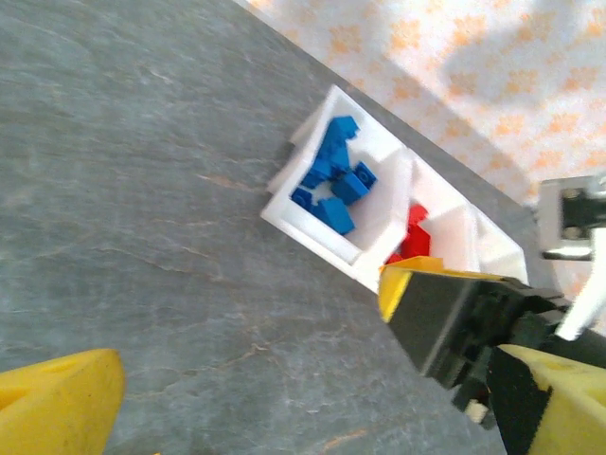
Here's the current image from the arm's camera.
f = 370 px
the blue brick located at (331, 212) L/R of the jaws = right
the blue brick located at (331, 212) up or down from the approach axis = down
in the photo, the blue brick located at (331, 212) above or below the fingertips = above
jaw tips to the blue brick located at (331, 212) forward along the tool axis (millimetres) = 295
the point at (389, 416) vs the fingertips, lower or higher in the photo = lower
